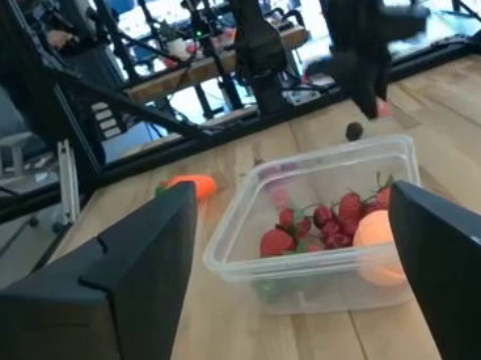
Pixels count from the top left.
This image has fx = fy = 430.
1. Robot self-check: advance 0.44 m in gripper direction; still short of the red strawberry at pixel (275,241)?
no
